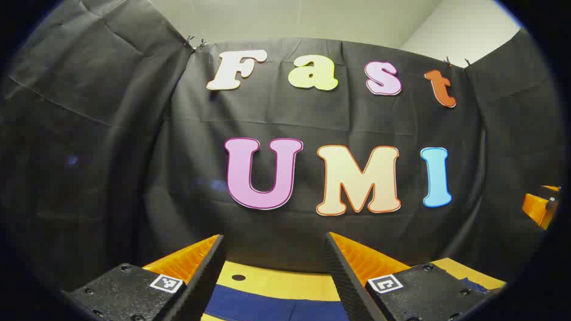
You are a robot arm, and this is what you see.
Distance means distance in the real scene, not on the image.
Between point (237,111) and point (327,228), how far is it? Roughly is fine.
71cm
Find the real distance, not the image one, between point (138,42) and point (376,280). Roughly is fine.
115cm
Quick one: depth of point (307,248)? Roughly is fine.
71cm
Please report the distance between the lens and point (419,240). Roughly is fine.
64cm
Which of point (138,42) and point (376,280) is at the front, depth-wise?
Point (376,280)
